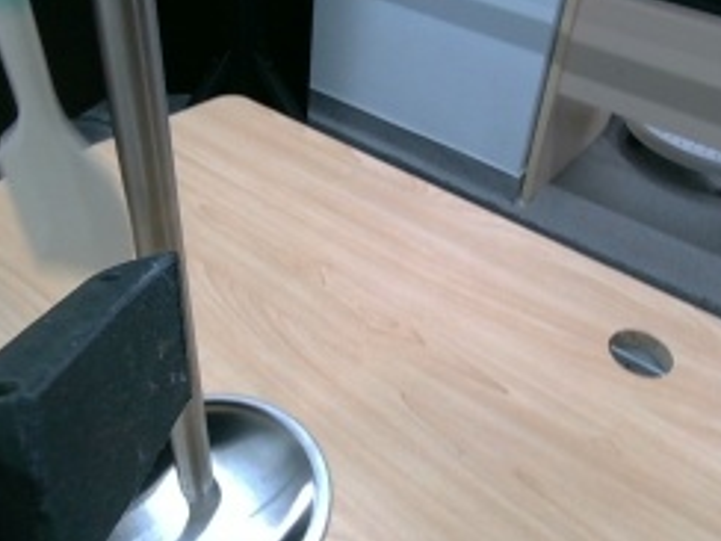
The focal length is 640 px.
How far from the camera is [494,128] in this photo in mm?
1611

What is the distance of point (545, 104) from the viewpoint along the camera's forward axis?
4.953 feet

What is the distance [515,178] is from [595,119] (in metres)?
0.42

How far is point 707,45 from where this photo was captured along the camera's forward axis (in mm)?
1226

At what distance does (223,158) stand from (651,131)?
1501mm

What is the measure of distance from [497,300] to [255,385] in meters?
0.20

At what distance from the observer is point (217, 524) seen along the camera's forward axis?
1.196 ft

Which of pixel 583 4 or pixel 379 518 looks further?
pixel 583 4

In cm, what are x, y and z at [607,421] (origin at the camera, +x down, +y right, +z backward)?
(10.3, 16.9, -43.2)

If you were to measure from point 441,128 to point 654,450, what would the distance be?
1.40 metres

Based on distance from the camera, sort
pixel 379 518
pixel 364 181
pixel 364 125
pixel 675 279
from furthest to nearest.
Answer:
pixel 364 125 → pixel 675 279 → pixel 364 181 → pixel 379 518

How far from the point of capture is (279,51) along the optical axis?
163.8 centimetres

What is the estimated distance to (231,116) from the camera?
73.5 centimetres

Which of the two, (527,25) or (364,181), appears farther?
(527,25)

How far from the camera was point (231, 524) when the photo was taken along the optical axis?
14.36 inches

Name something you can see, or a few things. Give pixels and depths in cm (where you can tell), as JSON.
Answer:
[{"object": "pole", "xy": [140, 152], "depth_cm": 22.5}, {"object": "spatula", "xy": [28, 119]}]

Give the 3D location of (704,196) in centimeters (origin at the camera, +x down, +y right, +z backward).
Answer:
(-20.8, 97.3, -173.4)

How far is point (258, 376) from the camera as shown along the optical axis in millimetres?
450
